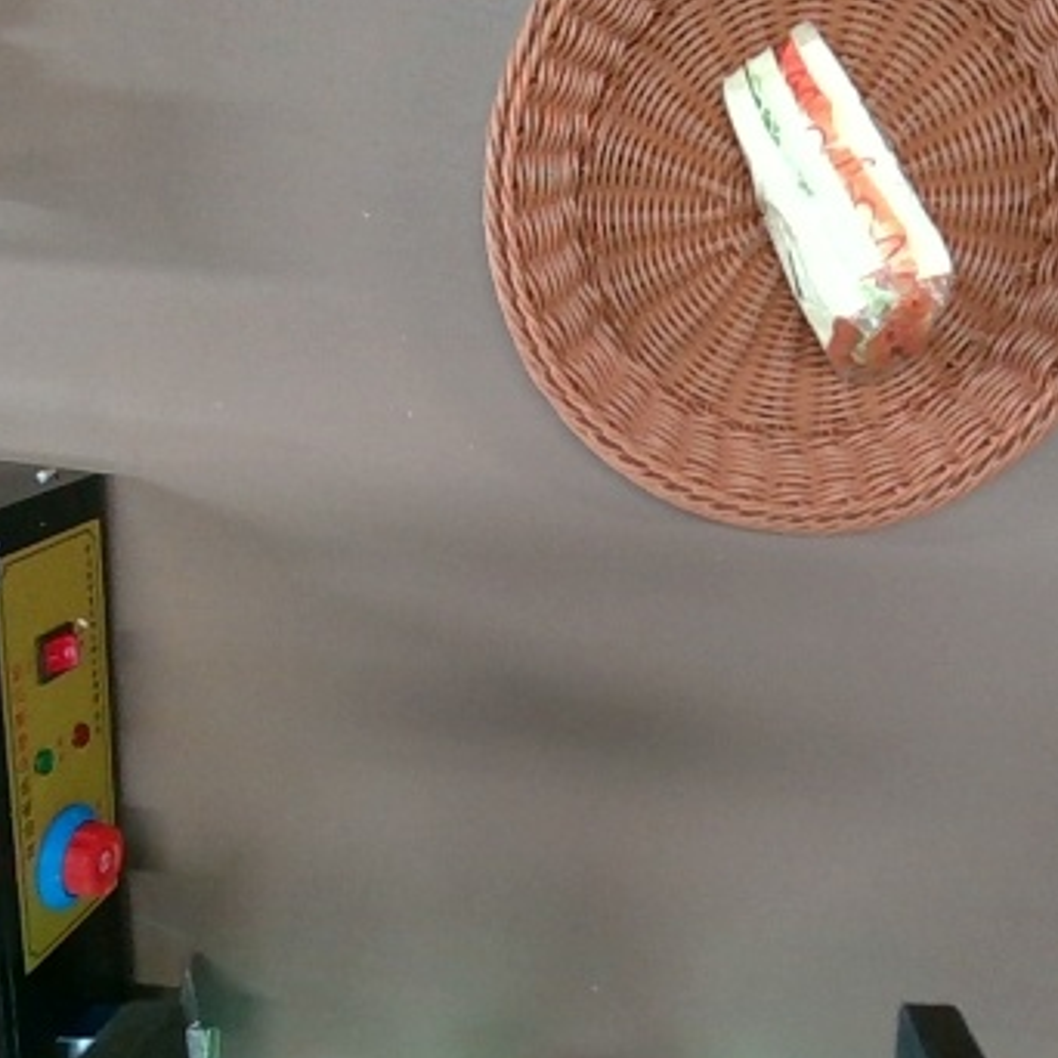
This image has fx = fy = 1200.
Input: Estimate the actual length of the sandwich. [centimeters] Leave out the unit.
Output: 15.1
